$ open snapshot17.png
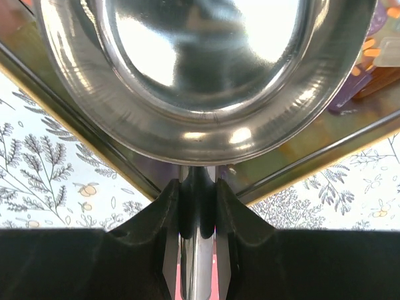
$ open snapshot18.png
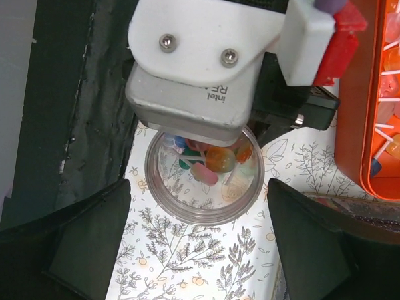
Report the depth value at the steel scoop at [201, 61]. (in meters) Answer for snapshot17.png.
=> 0.11 meters
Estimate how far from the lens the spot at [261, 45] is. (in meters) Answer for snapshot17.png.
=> 0.11 meters
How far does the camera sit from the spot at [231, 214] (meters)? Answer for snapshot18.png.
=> 0.15 meters
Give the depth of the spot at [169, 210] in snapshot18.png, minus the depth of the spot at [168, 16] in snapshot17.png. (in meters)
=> 0.04 meters
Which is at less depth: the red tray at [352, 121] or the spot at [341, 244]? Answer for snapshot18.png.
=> the spot at [341, 244]
